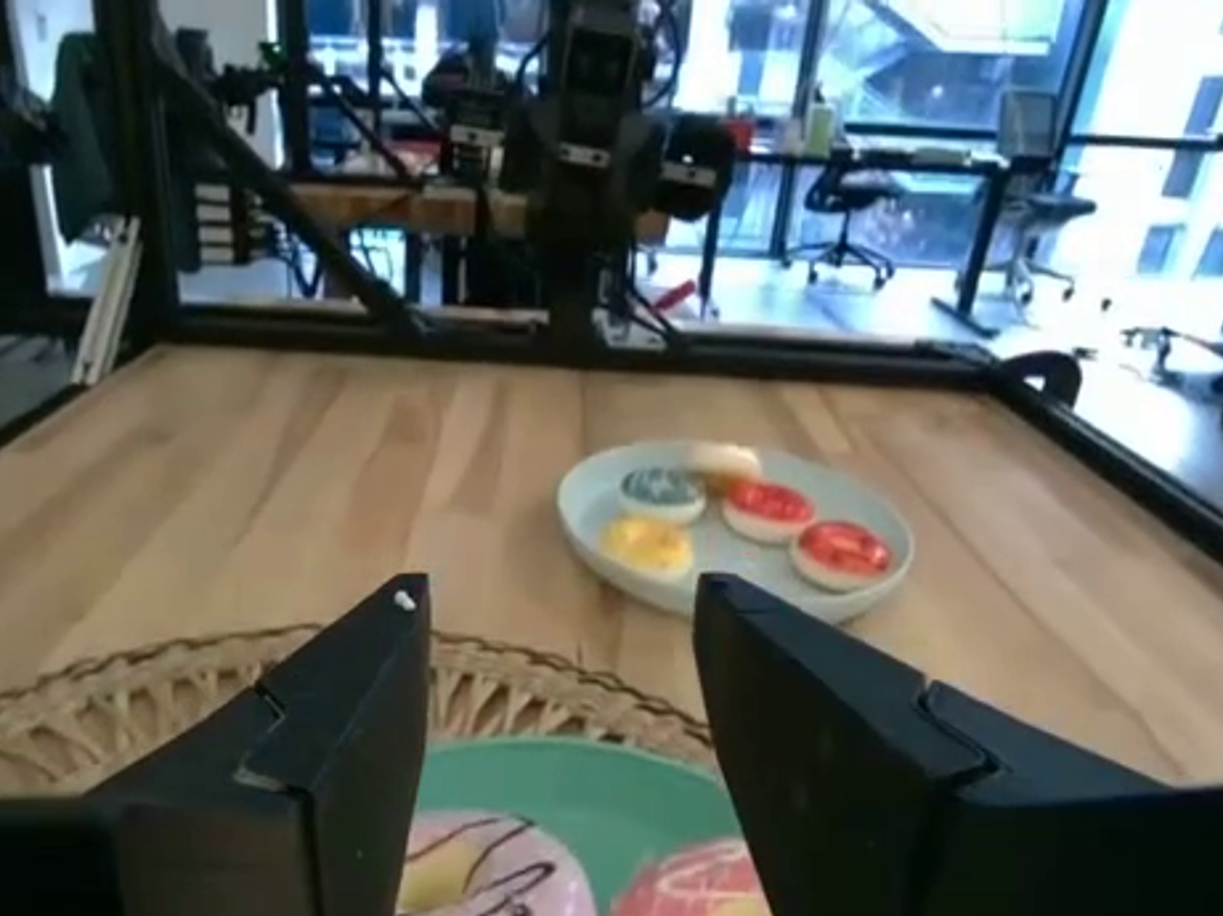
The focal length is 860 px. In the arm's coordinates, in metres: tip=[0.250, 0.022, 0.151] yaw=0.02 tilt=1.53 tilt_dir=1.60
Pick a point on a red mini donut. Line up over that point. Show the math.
Red mini donut: at (842, 556)
Going straight down, the gripper lands: below the image
Error right in the image ≈ 0.158 m
Error up in the image ≈ 0.284 m
Image right, in the arm's axes = (cos(yaw), sin(yaw)) = (cos(0.02), sin(0.02)) = (1.000, 0.020)
Image up, in the arm's axes = (-sin(yaw), cos(yaw)) = (-0.020, 1.000)
Move = error right · image right + error up · image up = 0.158 · (1.000, 0.020) + 0.284 · (-0.020, 1.000) = (0.152, 0.287) m
Goal = tip + move = (0.250, 0.022) + (0.152, 0.287) = (0.402, 0.309) m
Distance to move = √(0.152² + 0.287²) = 0.325 m
Already lined up (within 0.02 m)? 0.325 ≥ 0.02, so no
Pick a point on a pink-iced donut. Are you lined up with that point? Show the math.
Pink-iced donut: at (494, 893)
Going straight down, the gripper lands: below the image
Error right in the image ≈ -0.012 m
Error up in the image ≈ 0.046 m
Image right, in the arm's axes = (cos(yaw), sin(yaw)) = (cos(0.02), sin(0.02)) = (1.000, 0.020)
Image up, in the arm's axes = (-sin(yaw), cos(yaw)) = (-0.020, 1.000)
Move = error right · image right + error up · image up = -0.012 · (1.000, 0.020) + 0.046 · (-0.020, 1.000) = (-0.013, 0.046) m
Goal = tip + move = (0.250, 0.022) + (-0.013, 0.046) = (0.237, 0.068) m
Distance to move = √((-0.013)² + 0.046²) = 0.048 m
Lined up (within 0.02 m)? 0.048 ≥ 0.02, so no
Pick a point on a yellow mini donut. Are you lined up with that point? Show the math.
Yellow mini donut: at (648, 542)
Going straight down, the gripper lands: below the image
Error right in the image ≈ 0.062 m
Error up in the image ≈ 0.286 m
Image right, in the arm's axes = (cos(yaw), sin(yaw)) = (cos(0.02), sin(0.02)) = (1.000, 0.020)
Image up, in the arm's axes = (-sin(yaw), cos(yaw)) = (-0.020, 1.000)
Move = error right · image right + error up · image up = 0.062 · (1.000, 0.020) + 0.286 · (-0.020, 1.000) = (0.056, 0.287) m
Goal = tip + move = (0.250, 0.022) + (0.056, 0.287) = (0.306, 0.309) m
Distance to move = √(0.056² + 0.287²) = 0.292 m
Lined up (within 0.02 m)? 0.292 ≥ 0.02, so no
